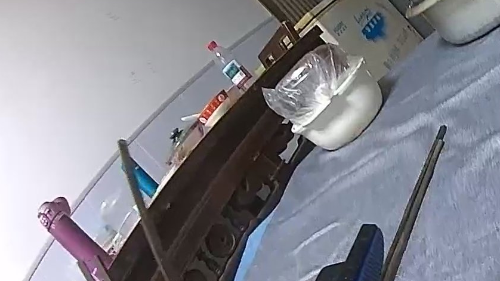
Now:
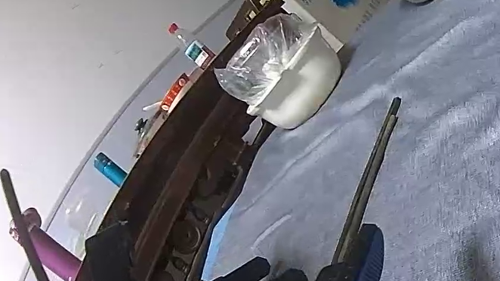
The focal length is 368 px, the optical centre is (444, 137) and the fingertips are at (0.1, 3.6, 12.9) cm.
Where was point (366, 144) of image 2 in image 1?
[415, 163]
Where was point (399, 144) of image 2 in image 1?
[447, 163]
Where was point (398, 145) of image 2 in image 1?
[446, 163]
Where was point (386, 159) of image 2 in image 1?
[436, 175]
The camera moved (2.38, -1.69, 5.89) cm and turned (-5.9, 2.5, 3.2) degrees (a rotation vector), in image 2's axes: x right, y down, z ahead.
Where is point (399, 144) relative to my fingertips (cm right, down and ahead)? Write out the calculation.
Same point in image 1: (447, 163)
Lens distortion: small
Corrected for the turn = (447, 163) rotated by (5.9, -2.5, -3.2) degrees = (431, 125)
Disparity in x = 431 − 399 = 32 px
Pixels from centre = 431 − 444 = -13 px
Depth = (focal length × move right − pixels from centre × move ahead) ÷ disparity = (368 × 2.38 − (-13) × 5.89) ÷ 32 = (875.84 − (-76.57)) ÷ 32 = 952.41 ÷ 32 = 29.8 cm
Right of the camera = (x − centre x) × depth ÷ focal length = (399 − 444) × 29.8 ÷ 368 = -3.6 cm
Down from the camera = (y − centre y) × depth ÷ focal length = (144 − 137) × 29.8 ÷ 368 = 0.6 cm
From the fingertips = (right, down, depth) − fingertips = (-3.6, 0.6, 29.8) − (0.1, 3.6, 12.9) = (-3.7, -3.0, 16.9) cm
Would closing now pinch that exact spot? no
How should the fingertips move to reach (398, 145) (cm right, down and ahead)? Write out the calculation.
Same point in image 1: (446, 163)
Lens distortion: small
Corrected for the turn = (446, 163) rotated by (5.9, -2.5, -3.2) degrees = (430, 125)
Disparity in x = 430 − 398 = 32 px
Pixels from centre = 430 − 444 = -14 px
Depth = (focal length × move right − pixels from centre × move ahead) ÷ disparity = (368 × 2.38 − (-14) × 5.89) ÷ 32 = (875.84 − (-82.46)) ÷ 32 = 958.3 ÷ 32 = 29.9 cm
Right of the camera = (x − centre x) × depth ÷ focal length = (398 − 444) × 29.9 ÷ 368 = -3.7 cm
Down from the camera = (y − centre y) × depth ÷ focal length = (145 − 137) × 29.9 ÷ 368 = 0.7 cm
From the fingertips = (right, down, depth) − fingertips = (-3.7, 0.7, 29.9) − (0.1, 3.6, 12.9) = (-3.8, -2.9, 17.0) cm
Would closing now pinch that exact spot? no
